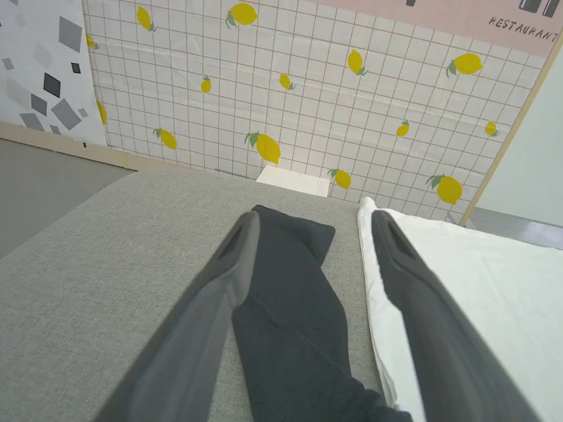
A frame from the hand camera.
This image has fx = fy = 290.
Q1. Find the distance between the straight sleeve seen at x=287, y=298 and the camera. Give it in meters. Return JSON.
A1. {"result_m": 0.265}

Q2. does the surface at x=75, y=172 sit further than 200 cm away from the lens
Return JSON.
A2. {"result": false}

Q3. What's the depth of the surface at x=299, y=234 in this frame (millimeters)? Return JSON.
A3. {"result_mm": 345}

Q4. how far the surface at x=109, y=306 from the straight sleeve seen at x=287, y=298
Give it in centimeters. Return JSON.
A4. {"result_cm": 14.6}

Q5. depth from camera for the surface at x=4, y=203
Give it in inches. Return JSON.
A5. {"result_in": 35.9}

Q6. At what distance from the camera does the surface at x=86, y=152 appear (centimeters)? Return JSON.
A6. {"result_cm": 111.6}

